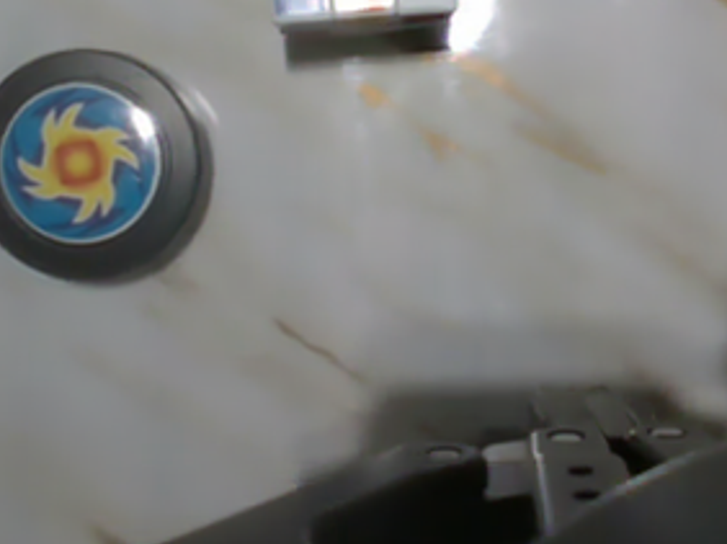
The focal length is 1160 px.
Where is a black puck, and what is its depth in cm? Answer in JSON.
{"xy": [91, 161], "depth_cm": 36.4}
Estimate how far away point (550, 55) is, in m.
0.39
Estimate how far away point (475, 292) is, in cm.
39.2
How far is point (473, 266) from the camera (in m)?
0.39
